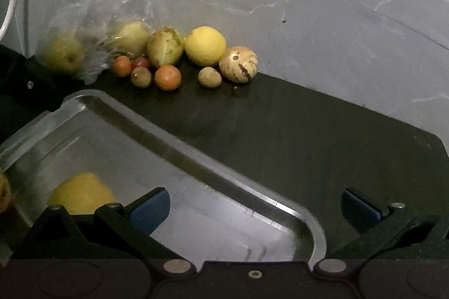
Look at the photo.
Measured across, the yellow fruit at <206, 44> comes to 5.2 cm.
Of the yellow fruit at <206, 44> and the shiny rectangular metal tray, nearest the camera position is the shiny rectangular metal tray.
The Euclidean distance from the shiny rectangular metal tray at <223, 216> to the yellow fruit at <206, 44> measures 22.2 cm.
